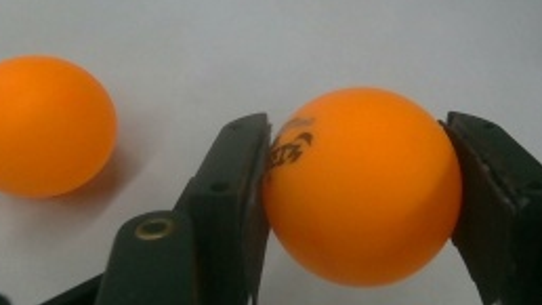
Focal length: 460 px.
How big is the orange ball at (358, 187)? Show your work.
Actual span ≈ 3.4 cm
Opposite edges: (263, 187), (461, 187)
Span in the image = 461 - 263 = 198 px
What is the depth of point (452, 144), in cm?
8.7
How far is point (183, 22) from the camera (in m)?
0.186
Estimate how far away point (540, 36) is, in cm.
23.9
